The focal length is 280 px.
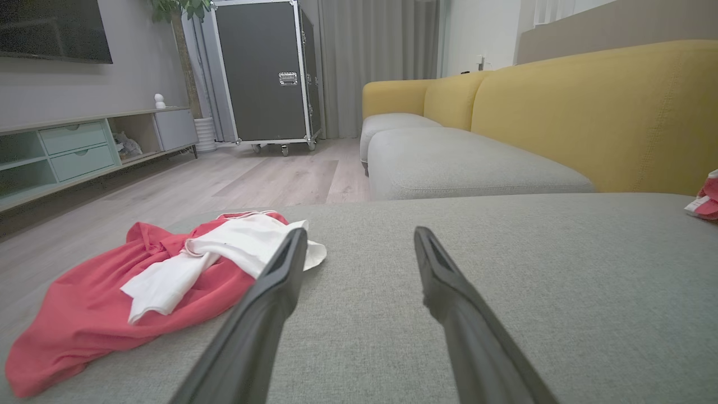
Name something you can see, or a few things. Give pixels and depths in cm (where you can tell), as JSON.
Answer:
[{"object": "black wheeled case", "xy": [264, 73], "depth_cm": 240.2}, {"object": "low cabinet", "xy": [79, 151], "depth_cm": 155.2}, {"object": "red garment", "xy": [704, 202]}]

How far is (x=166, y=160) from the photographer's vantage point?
2.712 m

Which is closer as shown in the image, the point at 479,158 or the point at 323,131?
the point at 479,158

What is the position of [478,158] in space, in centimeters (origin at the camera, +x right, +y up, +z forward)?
(35.0, 16.3, 80.4)

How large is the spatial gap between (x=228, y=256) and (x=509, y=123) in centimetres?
132.6

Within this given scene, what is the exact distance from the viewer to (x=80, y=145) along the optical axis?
5.113ft

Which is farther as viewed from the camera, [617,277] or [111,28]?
[111,28]

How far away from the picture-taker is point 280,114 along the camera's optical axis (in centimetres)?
254.3

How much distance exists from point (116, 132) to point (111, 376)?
9.253 feet

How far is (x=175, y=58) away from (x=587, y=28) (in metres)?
3.607

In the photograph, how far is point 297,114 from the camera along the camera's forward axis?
2546 mm

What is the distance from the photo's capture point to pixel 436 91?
7.614 ft

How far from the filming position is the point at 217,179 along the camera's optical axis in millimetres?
2019

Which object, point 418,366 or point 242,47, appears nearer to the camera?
point 418,366

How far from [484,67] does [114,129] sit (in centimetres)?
302.8

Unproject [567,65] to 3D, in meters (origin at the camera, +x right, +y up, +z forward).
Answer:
(0.701, 0.499, 0.890)

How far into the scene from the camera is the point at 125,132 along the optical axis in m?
2.207

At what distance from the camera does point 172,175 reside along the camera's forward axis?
2.182 meters
